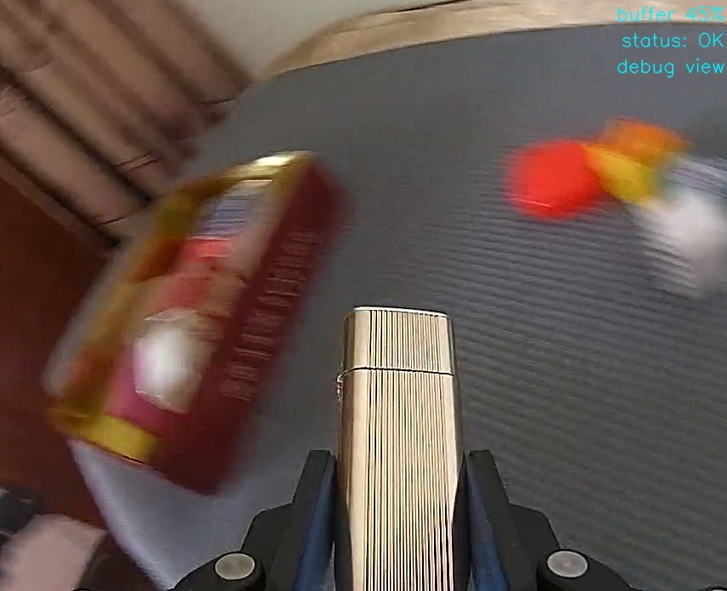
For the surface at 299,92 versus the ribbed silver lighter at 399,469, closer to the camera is the ribbed silver lighter at 399,469.
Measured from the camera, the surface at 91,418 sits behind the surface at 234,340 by 2.6 inches.
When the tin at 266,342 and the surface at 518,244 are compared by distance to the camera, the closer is the surface at 518,244.
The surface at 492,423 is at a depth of 8.9 inches.
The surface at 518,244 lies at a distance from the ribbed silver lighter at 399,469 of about 8.2 inches.
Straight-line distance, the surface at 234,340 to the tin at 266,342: 0.9 inches.
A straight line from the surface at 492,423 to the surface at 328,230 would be 8.0 inches long.
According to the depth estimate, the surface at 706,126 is 10.0 inches from the camera.
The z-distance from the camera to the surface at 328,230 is 15.0 inches.
